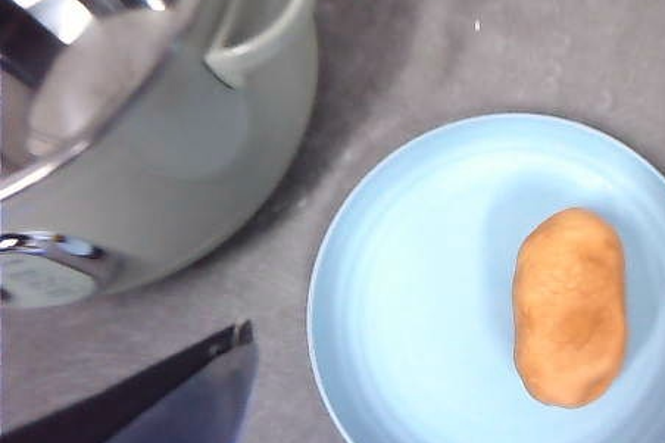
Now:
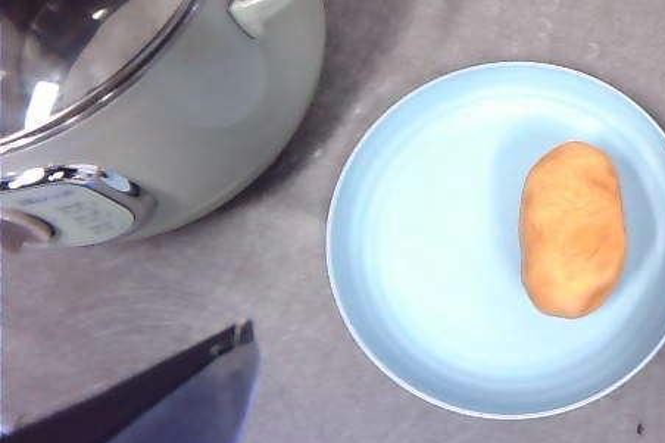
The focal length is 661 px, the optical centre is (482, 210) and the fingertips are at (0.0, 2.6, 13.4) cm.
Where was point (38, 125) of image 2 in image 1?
out of view
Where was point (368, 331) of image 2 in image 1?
[349, 412]
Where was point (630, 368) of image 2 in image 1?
out of view
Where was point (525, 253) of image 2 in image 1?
[516, 336]
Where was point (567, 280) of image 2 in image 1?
[557, 370]
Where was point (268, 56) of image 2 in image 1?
[250, 103]
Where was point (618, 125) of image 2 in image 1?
[628, 187]
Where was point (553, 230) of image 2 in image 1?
[542, 313]
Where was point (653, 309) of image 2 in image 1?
out of view
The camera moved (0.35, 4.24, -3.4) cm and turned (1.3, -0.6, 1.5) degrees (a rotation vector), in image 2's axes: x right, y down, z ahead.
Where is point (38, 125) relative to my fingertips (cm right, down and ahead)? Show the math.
Match in image 1: out of view, so can't triangulate
Depth ≈ 28.3 cm
Right of the camera ≈ -18.8 cm
Down from the camera ≈ -3.6 cm
Offset = (right, down, depth) − fingertips = (-18.8, -3.6, 28.3) − (0.0, 2.6, 13.4) = (-18.8, -6.2, 14.9) cm
Between the fingers? no
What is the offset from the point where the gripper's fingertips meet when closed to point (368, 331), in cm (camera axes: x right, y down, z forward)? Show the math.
Match in image 1: (349, 412)
Lens distortion: small
With the camera's turn undone = (349, 412) rotated by (-1.3, 0.6, -1.5) degrees = (361, 431)
Shift in y = 431 − 331 = 100 px
Pixels from centre = 431 − 210 = 221 px
Depth = (focal length × move down − pixels from centre × move ahead) ÷ shift = (661 × 4.24 − 221 × (-3.4)) ÷ 100 = (2802.64 − (-751.4)) ÷ 100 = 3554.04 ÷ 100 = 35.5 cm
Right of the camera = (x − centre x) × depth ÷ focal length = (368 − 482) × 35.5 ÷ 661 = -6.1 cm
Down from the camera = (y − centre y) × depth ÷ focal length = (331 − 210) × 35.5 ÷ 661 = 6.5 cm
Offset = (right, down, depth) − fingertips = (-6.1, 6.5, 35.5) − (0.0, 2.6, 13.4) = (-6.1, 3.9, 22.1) cm
Between the fingers? no
